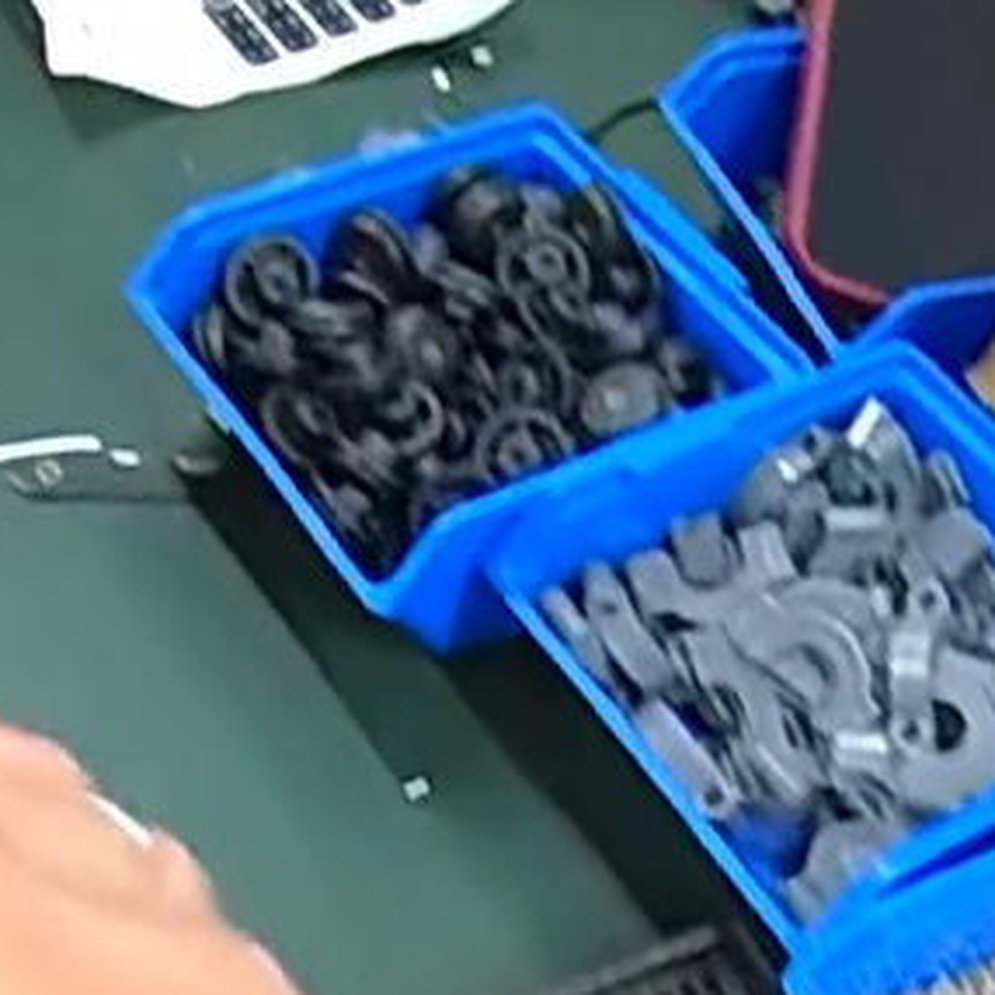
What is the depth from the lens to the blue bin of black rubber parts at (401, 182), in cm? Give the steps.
Edges: (164, 228), (513, 629)
Actual span across the line of sight ≈ 13.6 cm
Span in pixels = √((513 - 164)² + (629 - 228)²) = 532 px
Focal length ≈ 1960 px
Distance = focal length × actual span / span in pixels = 1960 × 13.6 / 532 = 50.1 cm
